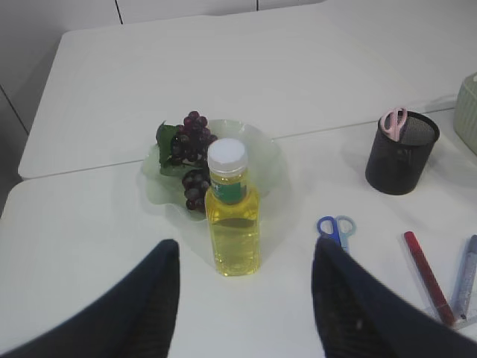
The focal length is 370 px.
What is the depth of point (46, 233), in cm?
55.0
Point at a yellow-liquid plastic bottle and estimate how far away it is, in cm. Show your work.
Location: (232, 201)
Edge pixels: (206, 207), (259, 206)
Size in the image = √((259 − 206)² + (207 − 206)²) = 53 px
Physical size ≈ 5.8 cm
Depth = focal length × physical size ÷ size in the image = 370 × 5.8 ÷ 53 = 40.5 cm
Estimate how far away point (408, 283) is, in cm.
47.0
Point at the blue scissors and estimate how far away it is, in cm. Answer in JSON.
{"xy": [338, 235], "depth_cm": 52.0}
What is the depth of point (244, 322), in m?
0.444
